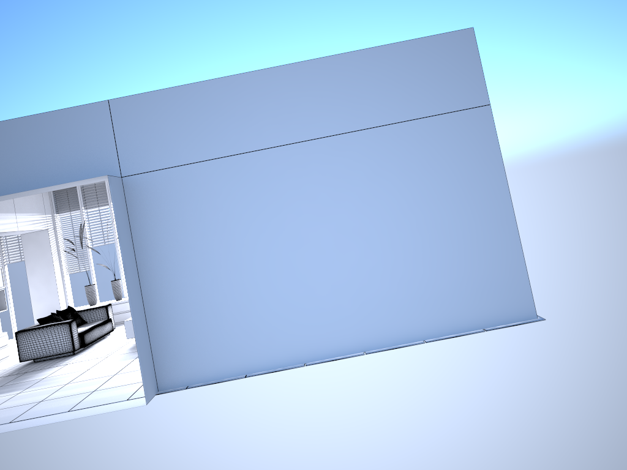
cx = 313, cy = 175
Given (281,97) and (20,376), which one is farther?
(20,376)

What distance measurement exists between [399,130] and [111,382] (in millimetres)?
4384

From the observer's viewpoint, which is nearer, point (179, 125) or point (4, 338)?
point (179, 125)

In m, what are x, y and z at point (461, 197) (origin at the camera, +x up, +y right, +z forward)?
(-0.24, 1.52, 5.52)

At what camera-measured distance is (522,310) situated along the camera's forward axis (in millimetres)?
5436

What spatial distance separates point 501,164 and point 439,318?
169 centimetres

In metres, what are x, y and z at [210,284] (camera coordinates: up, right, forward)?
(-1.12, -1.05, 5.52)

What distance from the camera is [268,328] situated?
5483 mm

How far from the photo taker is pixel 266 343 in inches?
216

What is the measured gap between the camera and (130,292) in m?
5.25

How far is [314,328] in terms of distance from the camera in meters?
5.47

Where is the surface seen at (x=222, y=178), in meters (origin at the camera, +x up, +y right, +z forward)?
(-0.04, -0.94, 5.59)

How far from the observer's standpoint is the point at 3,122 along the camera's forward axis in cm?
569

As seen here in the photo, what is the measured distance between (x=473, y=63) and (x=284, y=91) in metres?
1.99

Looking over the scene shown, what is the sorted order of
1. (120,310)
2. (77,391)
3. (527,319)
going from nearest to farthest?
(527,319) → (77,391) → (120,310)

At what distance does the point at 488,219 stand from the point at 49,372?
6267mm

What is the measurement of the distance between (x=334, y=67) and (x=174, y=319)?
3.07 meters

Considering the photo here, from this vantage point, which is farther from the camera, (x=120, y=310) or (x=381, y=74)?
(x=120, y=310)

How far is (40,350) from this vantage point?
27.5 ft

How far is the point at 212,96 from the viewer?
5.65 meters

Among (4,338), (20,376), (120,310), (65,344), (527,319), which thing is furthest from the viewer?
(120,310)

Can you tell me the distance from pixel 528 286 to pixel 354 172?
2.09 meters

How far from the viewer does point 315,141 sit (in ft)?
18.4
